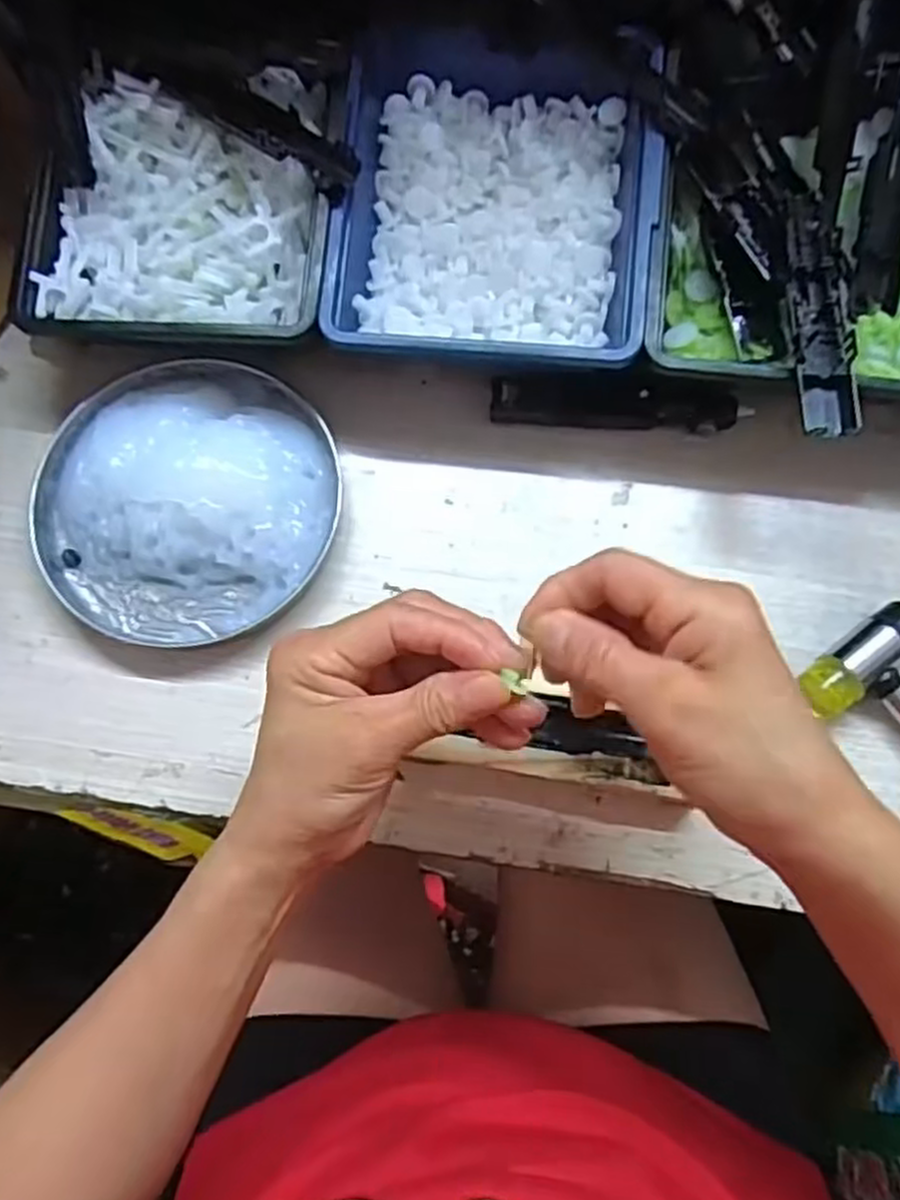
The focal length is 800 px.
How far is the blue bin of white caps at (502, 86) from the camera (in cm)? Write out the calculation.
Endpoints: (330, 214), (659, 214)
Actual span ≈ 15.7 cm
Span in the image = 659 - 330 = 329 px
Distance = focal length × actual span / span in the image = 800 × 15.7 / 329 = 38.2 cm
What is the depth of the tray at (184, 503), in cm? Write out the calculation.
Endpoints: (28, 503), (341, 503)
Actual span ≈ 15.0 cm
Span in the image = 341 - 28 = 313 px
Distance = focal length × actual span / span in the image = 800 × 15.0 / 313 = 38.3 cm
